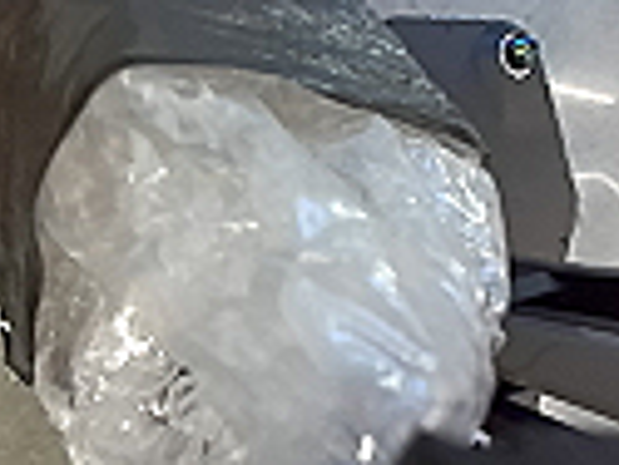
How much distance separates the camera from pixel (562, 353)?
Somewhere near 9.1 inches.
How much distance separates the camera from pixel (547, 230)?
Somewhere near 23.3 inches.
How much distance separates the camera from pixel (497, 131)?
Somewhere near 22.4 inches.
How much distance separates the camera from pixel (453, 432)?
Somewhere near 6.6 inches.
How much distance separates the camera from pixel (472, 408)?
Somewhere near 7.0 inches.
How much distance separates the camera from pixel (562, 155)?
Somewhere near 23.6 inches.
